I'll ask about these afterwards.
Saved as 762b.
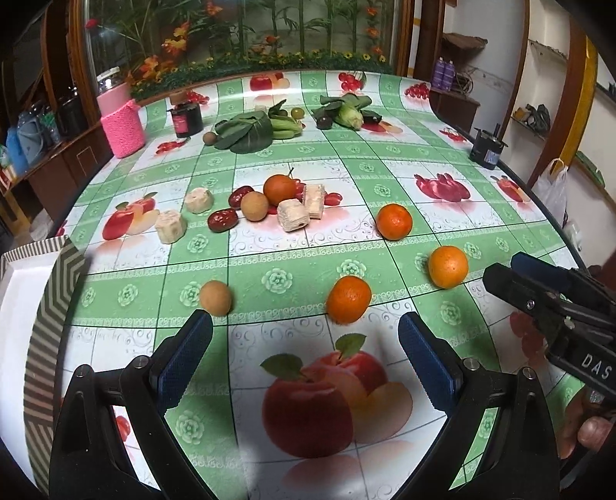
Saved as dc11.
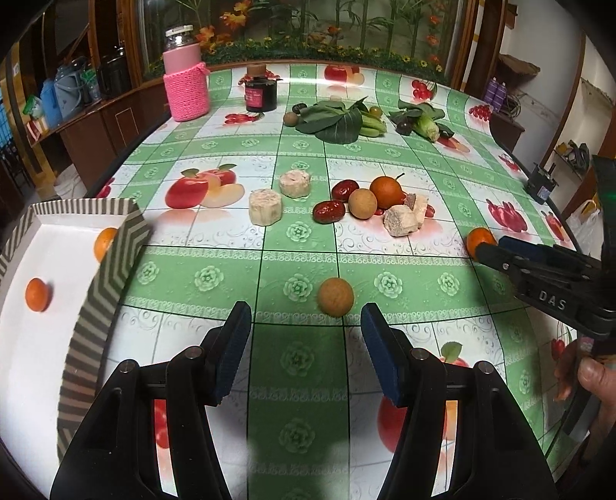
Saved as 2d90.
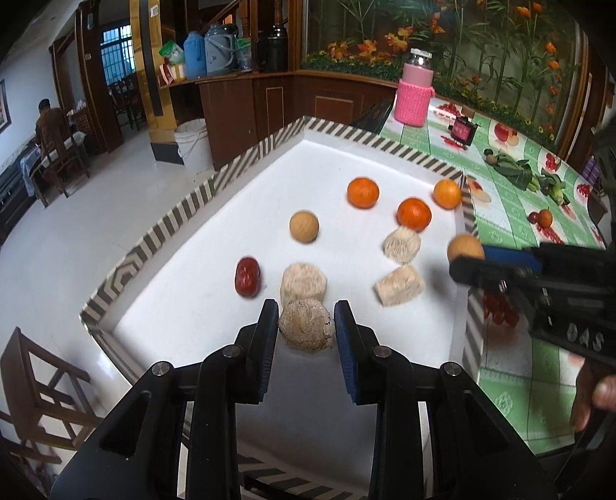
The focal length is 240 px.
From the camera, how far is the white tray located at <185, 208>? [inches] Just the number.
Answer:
6.4
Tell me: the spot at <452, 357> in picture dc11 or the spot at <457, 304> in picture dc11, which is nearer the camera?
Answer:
spot at <452, 357> in picture dc11
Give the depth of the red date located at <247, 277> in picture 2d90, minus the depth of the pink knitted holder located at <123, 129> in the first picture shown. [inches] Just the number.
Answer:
-6.1
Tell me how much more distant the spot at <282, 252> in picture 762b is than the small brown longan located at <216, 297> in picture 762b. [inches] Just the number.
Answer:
1.9
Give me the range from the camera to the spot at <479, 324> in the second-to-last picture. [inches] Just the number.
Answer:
5.9
